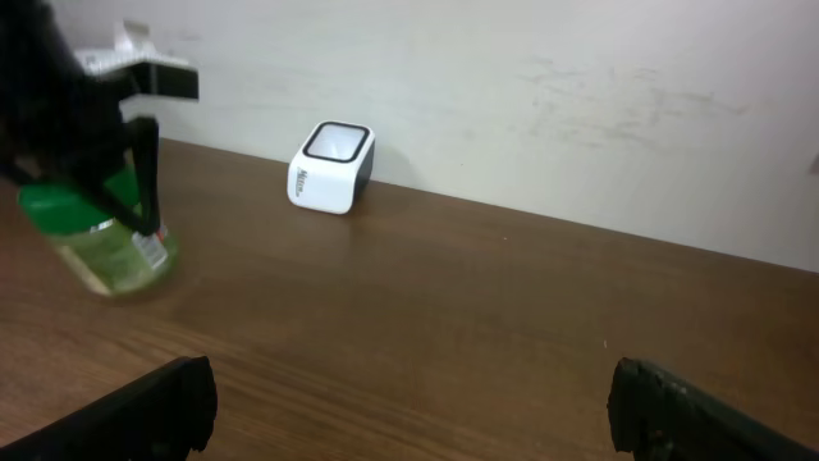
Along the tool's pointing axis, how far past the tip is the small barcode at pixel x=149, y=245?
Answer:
Approx. 0.190 meters.
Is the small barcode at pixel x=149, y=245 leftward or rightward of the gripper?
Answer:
Left.
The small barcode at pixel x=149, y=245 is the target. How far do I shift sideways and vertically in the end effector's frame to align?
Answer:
0.184 meters to the left; 0.061 meters down.
